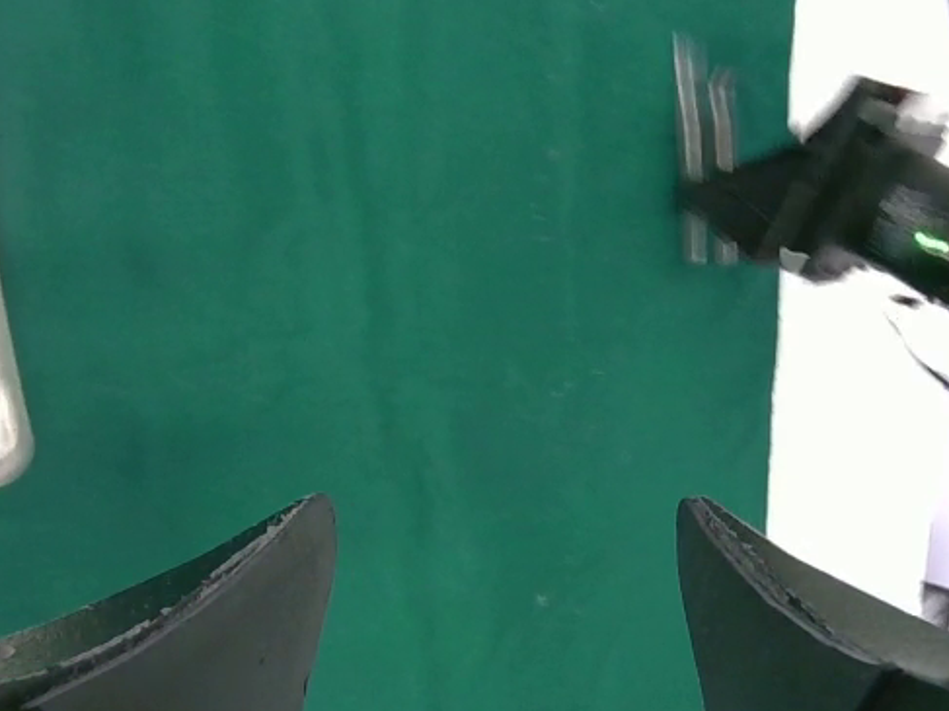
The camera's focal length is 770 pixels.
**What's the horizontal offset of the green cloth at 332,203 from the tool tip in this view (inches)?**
3.3 in to the left

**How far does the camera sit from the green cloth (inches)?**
12.6 in

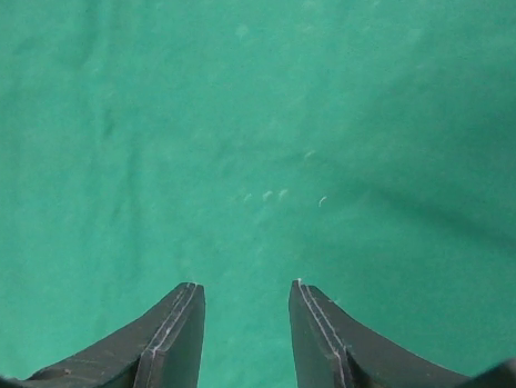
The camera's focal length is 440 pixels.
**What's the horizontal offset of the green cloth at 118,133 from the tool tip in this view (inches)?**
2.9 in to the left

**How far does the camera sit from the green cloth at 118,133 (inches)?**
10.2 in

